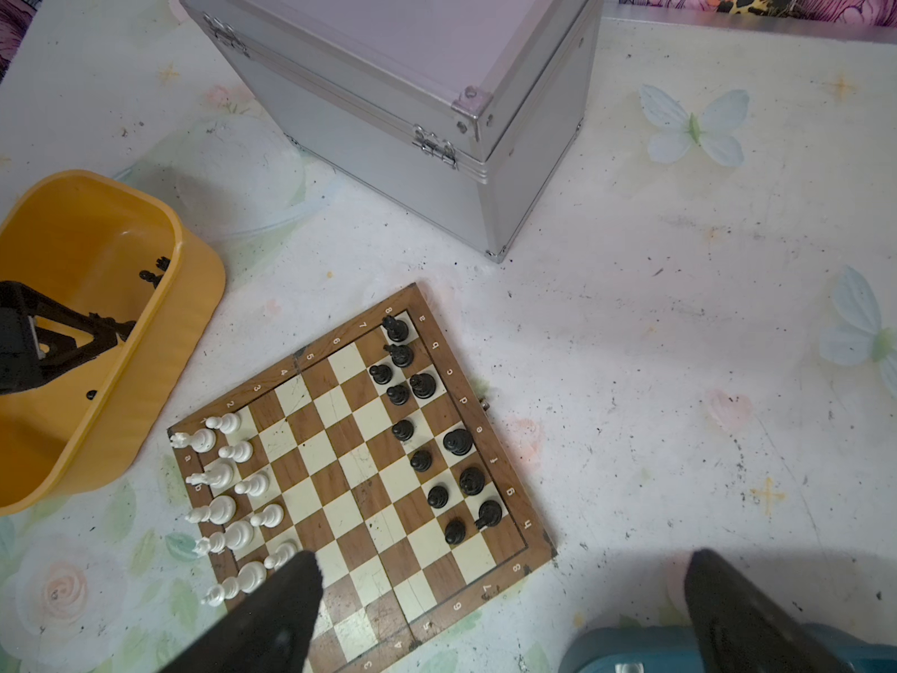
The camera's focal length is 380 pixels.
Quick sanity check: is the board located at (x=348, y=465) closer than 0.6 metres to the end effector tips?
yes

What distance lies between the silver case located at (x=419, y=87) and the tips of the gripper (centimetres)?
~21.4 centimetres

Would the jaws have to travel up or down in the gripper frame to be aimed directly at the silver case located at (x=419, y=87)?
up

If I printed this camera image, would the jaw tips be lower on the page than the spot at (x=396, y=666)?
no

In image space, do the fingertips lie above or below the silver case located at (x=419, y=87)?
below

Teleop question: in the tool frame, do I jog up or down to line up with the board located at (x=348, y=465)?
down

